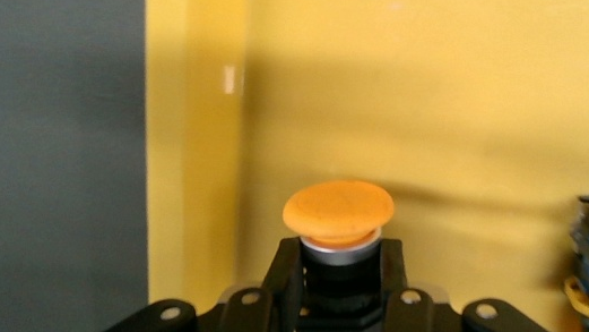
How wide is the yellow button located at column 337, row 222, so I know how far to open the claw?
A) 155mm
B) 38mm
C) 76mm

B) 38mm

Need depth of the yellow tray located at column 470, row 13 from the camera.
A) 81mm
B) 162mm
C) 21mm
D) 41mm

B) 162mm

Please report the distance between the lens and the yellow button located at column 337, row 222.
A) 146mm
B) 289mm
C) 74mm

A) 146mm

